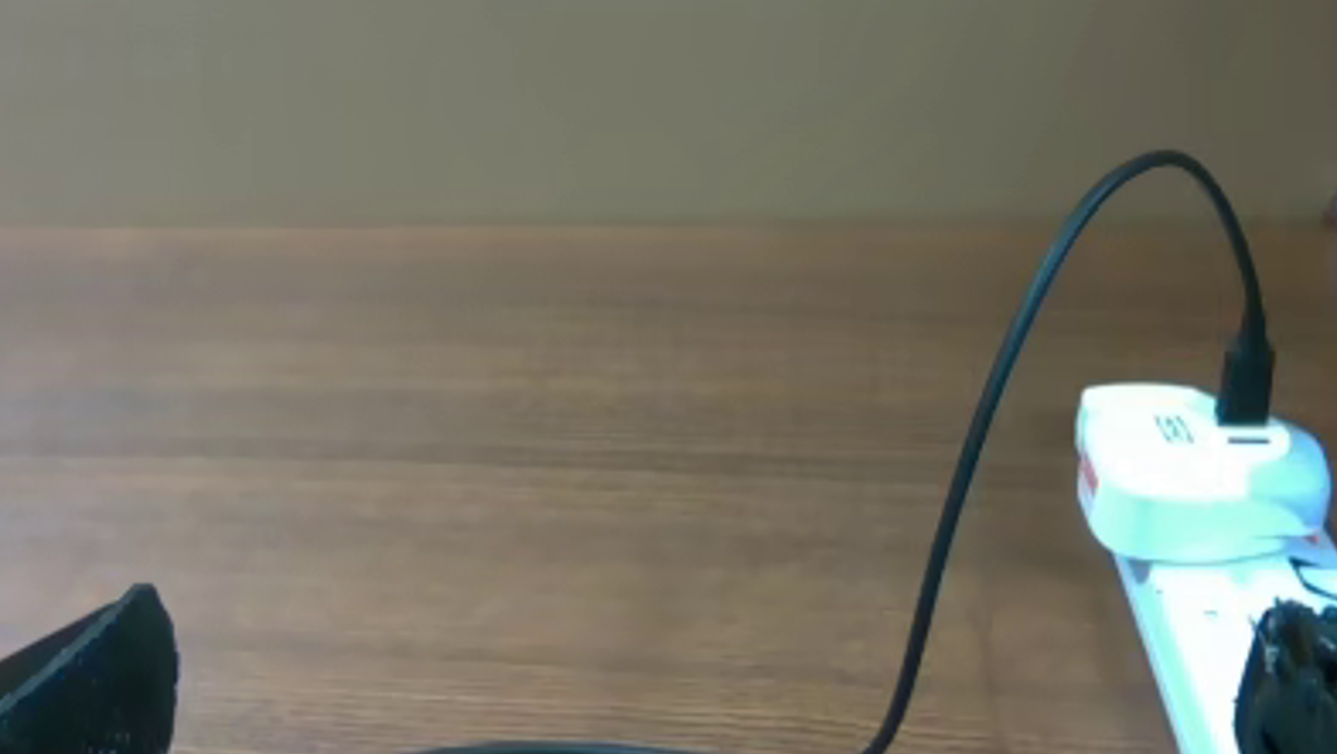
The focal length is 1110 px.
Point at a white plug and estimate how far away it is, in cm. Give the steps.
Position in the image: (1202, 493)
Opposite edges: (1079, 472), (1328, 472)
Span in the image = 1328 - 1079 = 249 px
Real span ≈ 7.0 cm
Depth = focal length * real span / span in the image = 1110 * 7.0 / 249 = 31.2 cm
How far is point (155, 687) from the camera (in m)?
0.092
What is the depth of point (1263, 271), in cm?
55.9
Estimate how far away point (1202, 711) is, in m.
0.284
